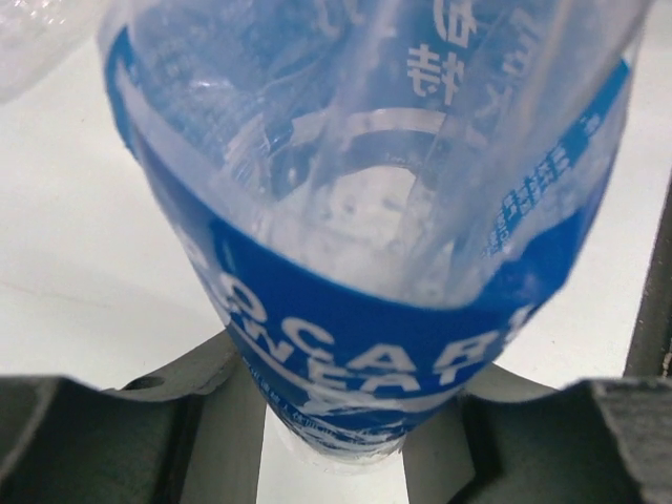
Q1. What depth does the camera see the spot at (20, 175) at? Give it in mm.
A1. 364mm

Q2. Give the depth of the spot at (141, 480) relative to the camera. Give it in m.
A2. 0.053m

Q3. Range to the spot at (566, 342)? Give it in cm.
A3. 26.2cm

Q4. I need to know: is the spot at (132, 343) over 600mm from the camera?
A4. nope

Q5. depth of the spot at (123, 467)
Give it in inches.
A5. 1.9in

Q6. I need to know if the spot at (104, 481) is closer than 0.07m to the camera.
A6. yep

